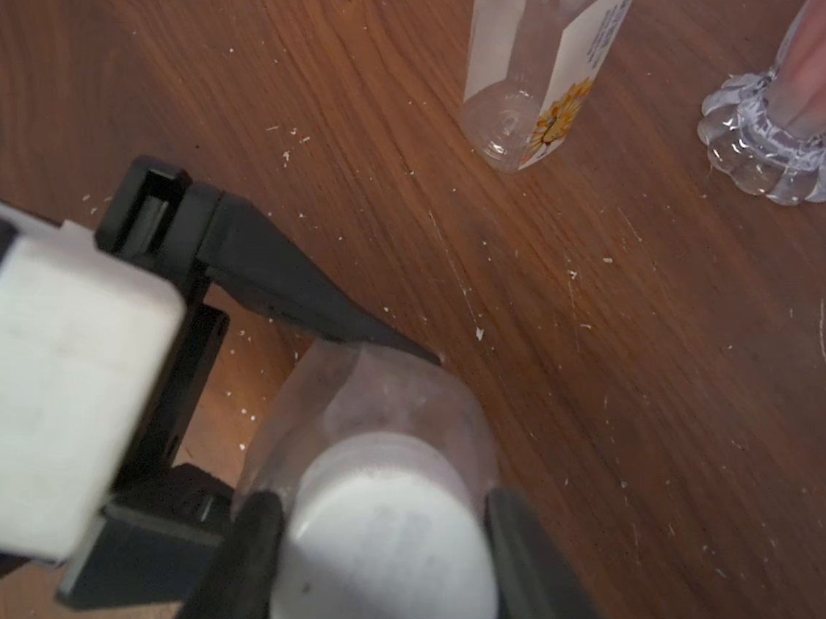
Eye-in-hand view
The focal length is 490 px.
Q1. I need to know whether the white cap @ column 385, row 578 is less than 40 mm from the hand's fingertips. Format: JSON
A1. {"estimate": true}

